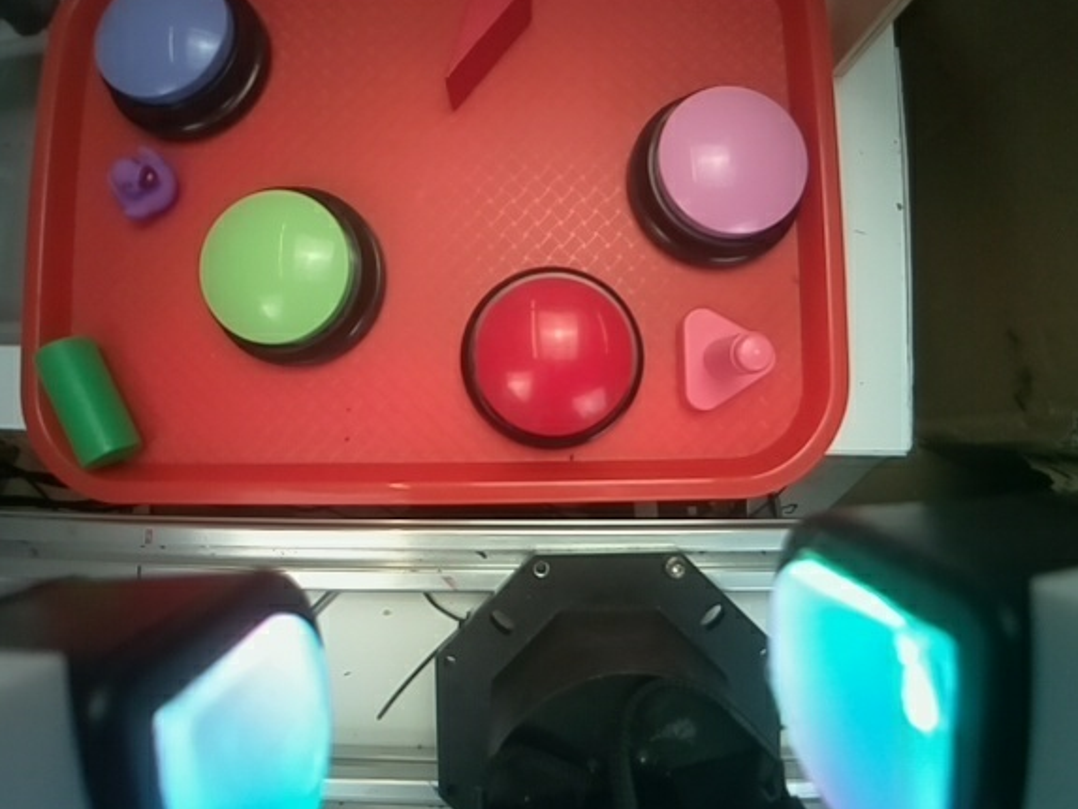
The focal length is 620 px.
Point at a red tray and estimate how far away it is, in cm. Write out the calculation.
Pixel: (456, 465)
Edges: (31, 217), (840, 217)
Apparent span = 840 − 31 = 809 px
Physical span ≈ 40.2 cm
Distance = focal length × physical span / apparent span = 620 × 40.2 / 809 = 30.8 cm
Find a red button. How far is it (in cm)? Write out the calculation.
Pixel: (552, 352)
Edges: (489, 421), (614, 296)
Apparent span = √((614 − 489)² + (421 − 296)²) = 177 px
Physical span ≈ 8.0 cm
Distance = focal length × physical span / apparent span = 620 × 8.0 / 177 = 28.0 cm
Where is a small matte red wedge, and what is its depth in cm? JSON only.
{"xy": [488, 36], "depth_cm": 28.9}
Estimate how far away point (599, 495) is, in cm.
28.9
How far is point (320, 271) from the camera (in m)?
0.27
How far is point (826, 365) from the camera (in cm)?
29.4
